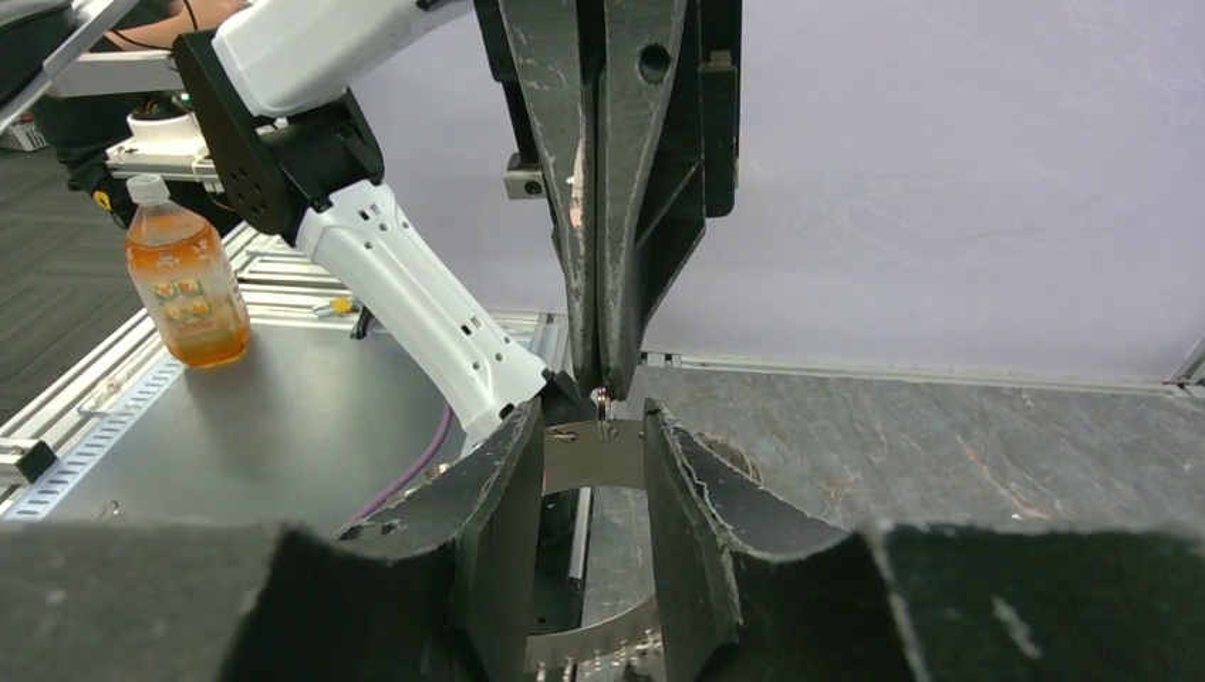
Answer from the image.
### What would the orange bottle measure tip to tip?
203 millimeters

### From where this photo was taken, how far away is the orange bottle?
610 millimeters

